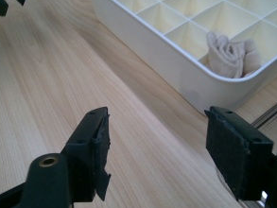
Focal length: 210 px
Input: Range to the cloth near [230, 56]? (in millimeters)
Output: It's roughly 213 millimeters from the lens.
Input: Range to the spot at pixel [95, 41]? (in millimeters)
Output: It's roughly 330 millimeters from the lens.
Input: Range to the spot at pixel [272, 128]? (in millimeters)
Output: It's roughly 218 millimeters from the lens.
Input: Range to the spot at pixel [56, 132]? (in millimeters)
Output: It's roughly 245 millimeters from the lens.
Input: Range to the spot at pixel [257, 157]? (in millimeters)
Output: It's roughly 67 millimeters from the lens.
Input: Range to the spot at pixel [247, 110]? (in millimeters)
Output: It's roughly 234 millimeters from the lens.
